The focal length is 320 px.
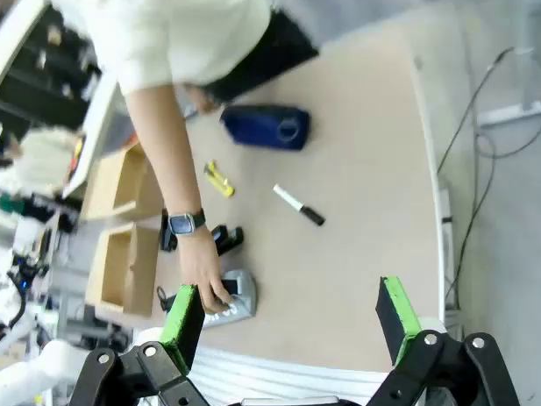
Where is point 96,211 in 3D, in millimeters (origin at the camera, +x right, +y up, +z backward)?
(-615, -29, -1010)

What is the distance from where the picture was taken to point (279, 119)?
0.55m

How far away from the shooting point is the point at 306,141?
0.60 metres

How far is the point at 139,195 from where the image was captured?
850mm

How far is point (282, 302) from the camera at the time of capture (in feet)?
1.74

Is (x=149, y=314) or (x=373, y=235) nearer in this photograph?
(x=373, y=235)

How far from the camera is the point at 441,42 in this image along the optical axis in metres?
1.39

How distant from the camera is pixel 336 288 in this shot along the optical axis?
1.556 ft

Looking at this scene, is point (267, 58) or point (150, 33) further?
point (267, 58)

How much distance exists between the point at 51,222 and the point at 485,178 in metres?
2.99

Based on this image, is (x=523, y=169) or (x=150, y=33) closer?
(x=150, y=33)

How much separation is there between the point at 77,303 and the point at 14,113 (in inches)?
144.93

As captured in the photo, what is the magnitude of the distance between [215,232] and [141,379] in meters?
0.54

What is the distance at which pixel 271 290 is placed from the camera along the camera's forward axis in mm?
555

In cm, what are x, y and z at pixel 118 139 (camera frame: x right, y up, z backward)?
(-184.6, 77.3, -353.7)

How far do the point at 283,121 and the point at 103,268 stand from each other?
28.84 inches

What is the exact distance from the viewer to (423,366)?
78 millimetres

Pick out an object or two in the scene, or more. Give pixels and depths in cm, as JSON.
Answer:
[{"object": "grey pouch", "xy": [237, 304], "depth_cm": 54.6}]
